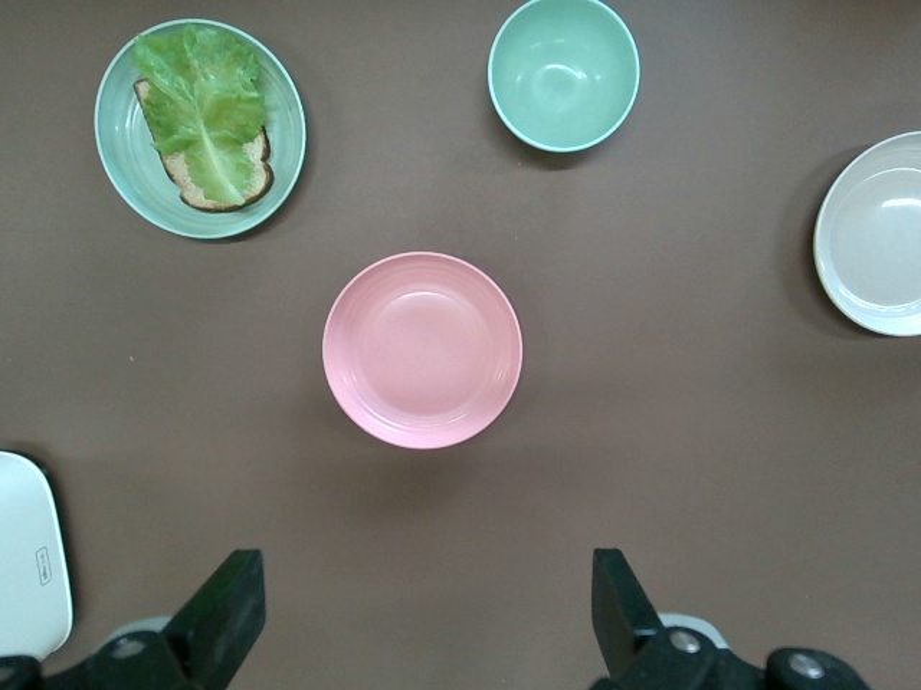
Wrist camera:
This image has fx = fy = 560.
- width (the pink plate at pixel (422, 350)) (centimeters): 20
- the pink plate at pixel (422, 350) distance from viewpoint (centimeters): 57
